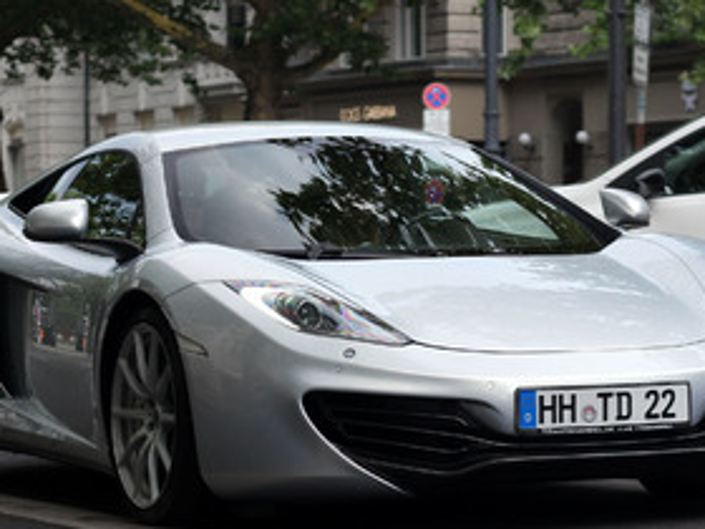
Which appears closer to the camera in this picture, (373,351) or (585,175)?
(373,351)

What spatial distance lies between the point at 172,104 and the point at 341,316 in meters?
61.3

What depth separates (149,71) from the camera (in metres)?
51.8

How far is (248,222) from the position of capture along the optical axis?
31.3 ft

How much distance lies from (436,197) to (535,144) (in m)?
44.7

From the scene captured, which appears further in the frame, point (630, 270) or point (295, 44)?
point (295, 44)

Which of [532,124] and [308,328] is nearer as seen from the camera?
[308,328]

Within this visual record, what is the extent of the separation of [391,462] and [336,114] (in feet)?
171

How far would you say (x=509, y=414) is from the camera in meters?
8.62

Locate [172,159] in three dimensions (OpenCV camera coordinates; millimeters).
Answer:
(-604, -351, 9957)

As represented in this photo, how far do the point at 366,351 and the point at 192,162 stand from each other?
4.96 ft

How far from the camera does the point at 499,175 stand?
404 inches

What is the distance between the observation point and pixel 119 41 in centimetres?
4806

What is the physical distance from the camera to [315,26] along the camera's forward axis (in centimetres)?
4068

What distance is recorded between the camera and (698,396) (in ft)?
29.1

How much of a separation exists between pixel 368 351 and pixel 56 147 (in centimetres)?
6739

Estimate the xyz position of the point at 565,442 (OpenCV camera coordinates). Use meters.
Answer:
(0.62, 0.52, 8.70)

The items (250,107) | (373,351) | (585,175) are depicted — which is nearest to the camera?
(373,351)

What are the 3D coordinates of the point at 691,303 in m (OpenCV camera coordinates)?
(1.04, 0.12, 9.13)

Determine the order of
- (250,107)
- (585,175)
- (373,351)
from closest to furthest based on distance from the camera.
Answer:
(373,351) < (250,107) < (585,175)

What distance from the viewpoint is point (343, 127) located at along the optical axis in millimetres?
10322

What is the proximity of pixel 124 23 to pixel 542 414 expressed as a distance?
38.3m

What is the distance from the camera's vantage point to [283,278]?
29.4 feet
